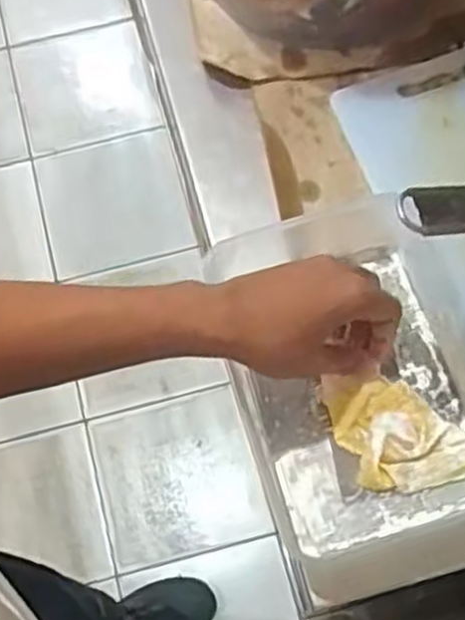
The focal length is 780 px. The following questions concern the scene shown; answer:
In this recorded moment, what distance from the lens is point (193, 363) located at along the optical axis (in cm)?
154.4

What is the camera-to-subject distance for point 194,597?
1.35 meters

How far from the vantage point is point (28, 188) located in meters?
1.87

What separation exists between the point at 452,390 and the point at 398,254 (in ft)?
0.39

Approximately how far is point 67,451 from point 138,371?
0.687 ft

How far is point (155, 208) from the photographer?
189.2cm

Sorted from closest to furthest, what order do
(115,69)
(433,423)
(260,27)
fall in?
(433,423) < (260,27) < (115,69)

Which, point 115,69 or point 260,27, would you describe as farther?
point 115,69

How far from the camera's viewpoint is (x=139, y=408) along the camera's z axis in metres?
1.54

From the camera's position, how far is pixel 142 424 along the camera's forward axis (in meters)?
1.52

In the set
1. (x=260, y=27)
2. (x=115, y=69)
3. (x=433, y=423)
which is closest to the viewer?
(x=433, y=423)

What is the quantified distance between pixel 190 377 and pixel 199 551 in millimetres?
340

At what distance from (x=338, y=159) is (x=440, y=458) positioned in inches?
10.52

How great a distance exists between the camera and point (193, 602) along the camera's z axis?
1.34 metres

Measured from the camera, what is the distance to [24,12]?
2.00 metres

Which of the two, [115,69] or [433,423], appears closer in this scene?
[433,423]

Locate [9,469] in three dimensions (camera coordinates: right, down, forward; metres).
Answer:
(-0.431, 0.314, 1.496)

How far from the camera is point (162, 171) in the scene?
185.1 cm

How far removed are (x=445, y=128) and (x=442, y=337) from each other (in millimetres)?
202

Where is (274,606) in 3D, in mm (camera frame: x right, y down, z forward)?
(77, 544, 1370)

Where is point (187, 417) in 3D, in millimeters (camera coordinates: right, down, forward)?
(-87, 215, 1518)

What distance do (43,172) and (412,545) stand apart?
1512 millimetres
